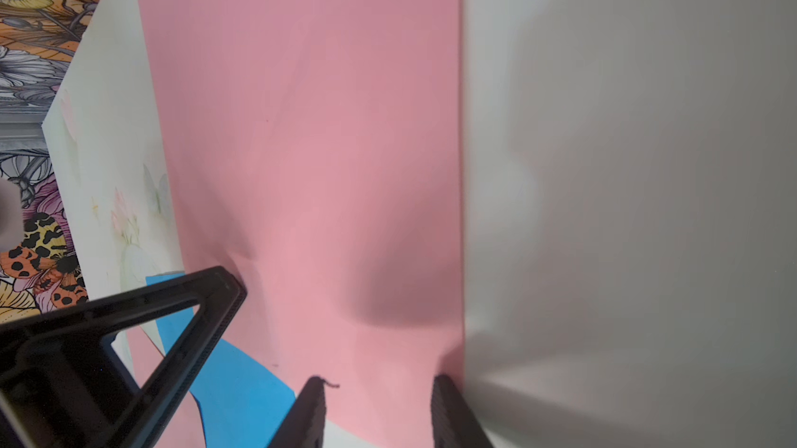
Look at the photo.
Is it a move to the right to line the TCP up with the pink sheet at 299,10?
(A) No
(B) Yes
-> (A)
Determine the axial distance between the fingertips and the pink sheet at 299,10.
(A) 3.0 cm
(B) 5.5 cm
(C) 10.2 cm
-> (B)
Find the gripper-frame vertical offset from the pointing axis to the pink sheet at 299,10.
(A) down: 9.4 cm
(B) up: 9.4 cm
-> (B)
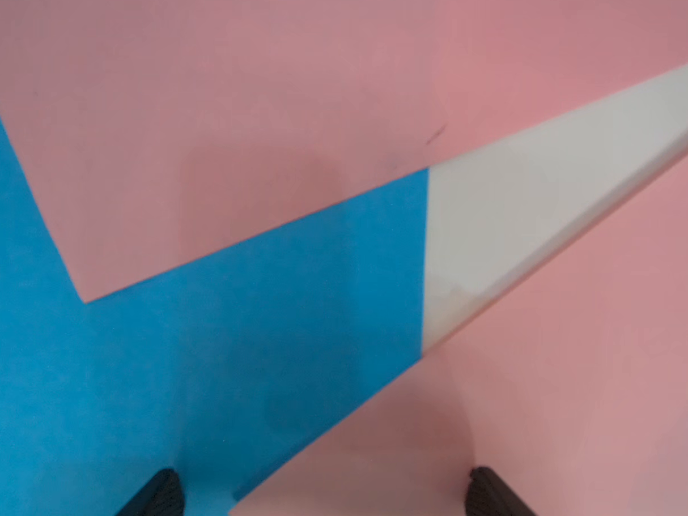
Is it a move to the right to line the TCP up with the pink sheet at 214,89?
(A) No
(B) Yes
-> (A)
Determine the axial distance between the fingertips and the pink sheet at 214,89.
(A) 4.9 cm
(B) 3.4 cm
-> (B)
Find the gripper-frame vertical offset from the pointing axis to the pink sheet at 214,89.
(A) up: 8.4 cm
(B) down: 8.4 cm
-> (A)
